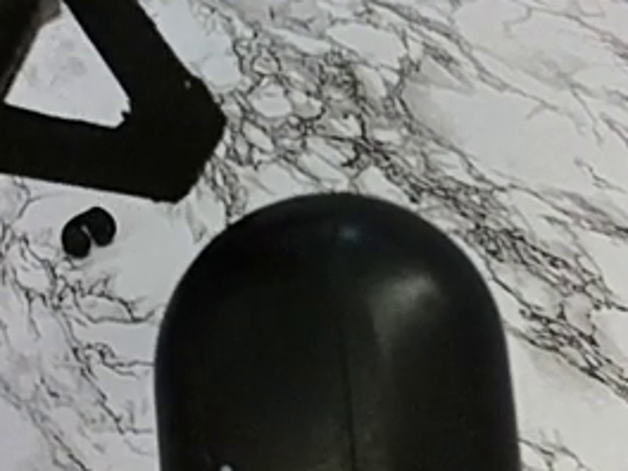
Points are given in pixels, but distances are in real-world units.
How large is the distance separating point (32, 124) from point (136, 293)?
9.13 inches

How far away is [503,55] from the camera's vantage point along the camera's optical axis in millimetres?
528

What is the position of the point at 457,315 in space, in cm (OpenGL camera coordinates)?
(1.4, -0.8, -8.1)

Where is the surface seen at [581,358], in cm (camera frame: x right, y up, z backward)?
(11.9, -5.6, -35.3)

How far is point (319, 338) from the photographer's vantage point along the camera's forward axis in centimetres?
7.7

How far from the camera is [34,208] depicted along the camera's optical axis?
0.384m

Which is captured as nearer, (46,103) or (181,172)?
(181,172)

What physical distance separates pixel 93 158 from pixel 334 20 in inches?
17.01

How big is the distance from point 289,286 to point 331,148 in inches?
14.36

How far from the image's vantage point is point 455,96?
48.8cm

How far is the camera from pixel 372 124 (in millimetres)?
460

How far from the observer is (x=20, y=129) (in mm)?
129

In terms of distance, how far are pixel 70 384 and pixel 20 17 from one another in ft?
0.907

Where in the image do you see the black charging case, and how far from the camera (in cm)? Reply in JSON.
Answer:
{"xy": [341, 417], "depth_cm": 7.6}

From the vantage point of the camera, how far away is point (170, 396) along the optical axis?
3.29 inches

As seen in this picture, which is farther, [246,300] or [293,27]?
[293,27]

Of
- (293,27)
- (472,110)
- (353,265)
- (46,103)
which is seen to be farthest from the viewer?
(293,27)

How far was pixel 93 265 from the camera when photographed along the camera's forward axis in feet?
1.192
